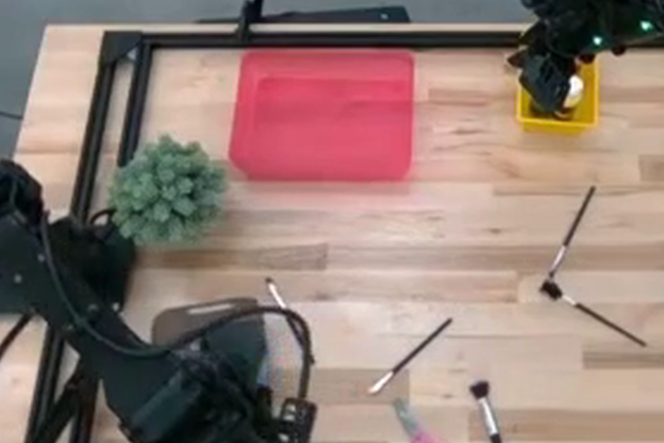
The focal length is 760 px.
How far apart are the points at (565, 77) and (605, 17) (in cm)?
7.4
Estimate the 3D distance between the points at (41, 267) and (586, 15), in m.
0.546
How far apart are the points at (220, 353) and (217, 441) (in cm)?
12.5
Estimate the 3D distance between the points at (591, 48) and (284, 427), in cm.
49.1
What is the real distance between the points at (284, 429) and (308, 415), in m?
0.027
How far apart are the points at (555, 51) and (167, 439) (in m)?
0.520
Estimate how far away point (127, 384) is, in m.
0.596
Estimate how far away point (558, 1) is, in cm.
75.2
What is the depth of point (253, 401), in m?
0.771
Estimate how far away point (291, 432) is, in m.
0.745
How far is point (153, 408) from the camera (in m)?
0.592
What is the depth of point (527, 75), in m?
0.767
